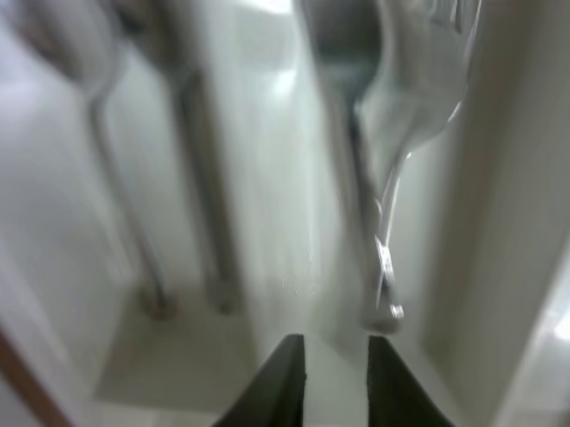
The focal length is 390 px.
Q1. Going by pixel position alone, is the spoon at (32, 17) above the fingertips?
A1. yes

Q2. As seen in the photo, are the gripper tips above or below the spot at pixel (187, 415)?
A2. above

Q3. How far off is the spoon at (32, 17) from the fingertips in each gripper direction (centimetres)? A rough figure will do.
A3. 11 to the left, 8 up and 8 forward

